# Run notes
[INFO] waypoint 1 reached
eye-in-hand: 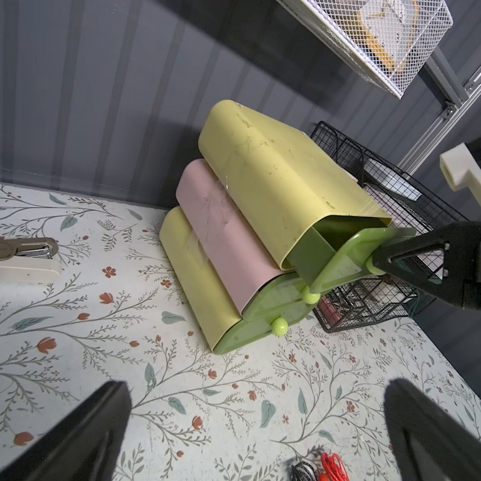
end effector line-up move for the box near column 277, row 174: 0.9 inches to the right; 0.9 inches up
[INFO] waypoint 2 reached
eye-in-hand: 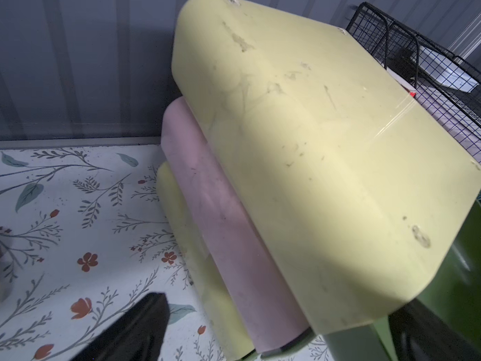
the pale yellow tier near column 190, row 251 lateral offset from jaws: 3.2 inches to the left
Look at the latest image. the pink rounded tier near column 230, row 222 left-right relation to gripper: Left
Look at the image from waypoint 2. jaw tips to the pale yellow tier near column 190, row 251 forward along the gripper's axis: 4.2 inches
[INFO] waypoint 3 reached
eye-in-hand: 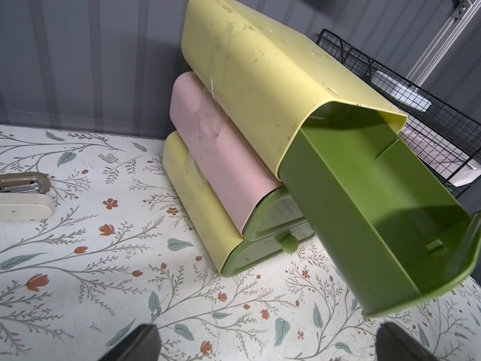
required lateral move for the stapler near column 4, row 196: Left
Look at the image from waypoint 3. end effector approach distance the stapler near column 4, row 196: 5.5 inches
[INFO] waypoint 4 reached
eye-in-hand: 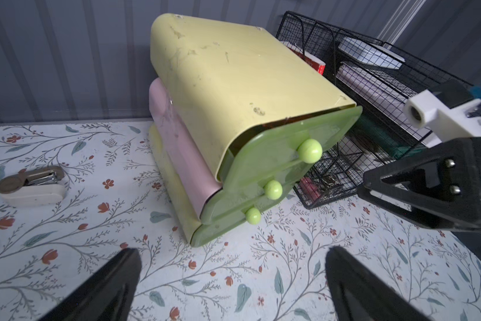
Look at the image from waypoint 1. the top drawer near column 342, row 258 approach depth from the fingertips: 5.3 inches
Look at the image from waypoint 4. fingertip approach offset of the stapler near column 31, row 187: 5.8 inches
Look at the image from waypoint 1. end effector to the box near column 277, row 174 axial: 7.6 inches
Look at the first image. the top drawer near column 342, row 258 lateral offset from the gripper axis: 3.0 inches to the right
